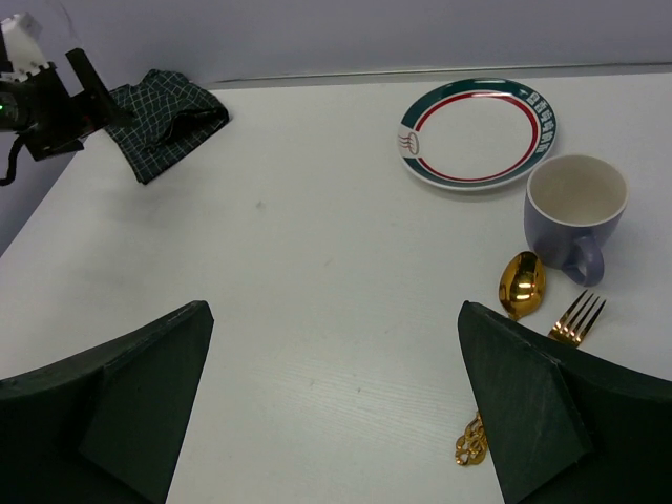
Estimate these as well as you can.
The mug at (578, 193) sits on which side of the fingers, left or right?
right

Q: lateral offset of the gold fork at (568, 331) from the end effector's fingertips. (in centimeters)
right: 22.4 centimeters

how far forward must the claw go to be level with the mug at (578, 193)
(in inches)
8.6 inches

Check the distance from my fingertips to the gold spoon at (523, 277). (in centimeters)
32.4 centimeters

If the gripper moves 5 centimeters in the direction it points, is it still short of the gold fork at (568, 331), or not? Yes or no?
yes

